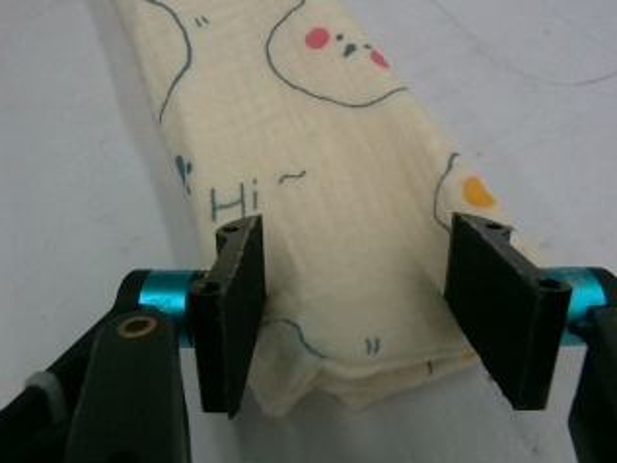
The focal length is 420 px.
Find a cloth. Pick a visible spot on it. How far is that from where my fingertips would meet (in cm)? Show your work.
Where the fingertips would meet: pixel (346, 257), depth ≈ 11.2 cm
Cloth: pixel (306, 141), depth ≈ 13.5 cm
Forward = object depth − fingertip depth = 13.5 − 11.2 = 2.3 cm
Right of the fingertips ≈ -1.1 cm
Down from the fingertips ≈ -3.6 cm
Total distance = √(forward² + right² + down²) = √(2.3² + (-1.1)² + (-3.6)²) = 4.4 cm
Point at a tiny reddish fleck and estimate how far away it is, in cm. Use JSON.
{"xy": [318, 37], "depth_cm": 16.1}
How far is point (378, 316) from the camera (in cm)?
9.6
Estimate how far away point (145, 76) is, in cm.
15.5
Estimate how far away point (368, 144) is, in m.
0.132
